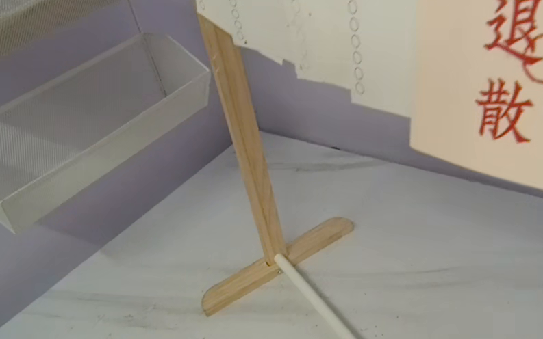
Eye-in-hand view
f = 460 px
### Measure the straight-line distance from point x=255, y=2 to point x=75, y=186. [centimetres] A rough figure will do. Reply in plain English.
The real-world distance between point x=255, y=2 and point x=75, y=186 is approximately 37 cm.

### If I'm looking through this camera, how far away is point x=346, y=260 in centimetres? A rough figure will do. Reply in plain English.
From the lens, point x=346, y=260 is about 58 cm away.

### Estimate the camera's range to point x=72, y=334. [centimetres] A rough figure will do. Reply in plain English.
The scene depth at point x=72, y=334 is 59 cm.

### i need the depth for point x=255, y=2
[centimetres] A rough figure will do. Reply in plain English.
The scene depth at point x=255, y=2 is 34 cm.

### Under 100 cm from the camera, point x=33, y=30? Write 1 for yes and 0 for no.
1

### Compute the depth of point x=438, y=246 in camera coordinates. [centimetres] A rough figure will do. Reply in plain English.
Point x=438, y=246 lies at roughly 57 cm from the camera.

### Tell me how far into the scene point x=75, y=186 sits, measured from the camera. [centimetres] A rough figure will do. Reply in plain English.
The camera sees point x=75, y=186 at a depth of 60 cm.

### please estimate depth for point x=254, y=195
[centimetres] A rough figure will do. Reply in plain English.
The distance from the camera to point x=254, y=195 is 53 cm.

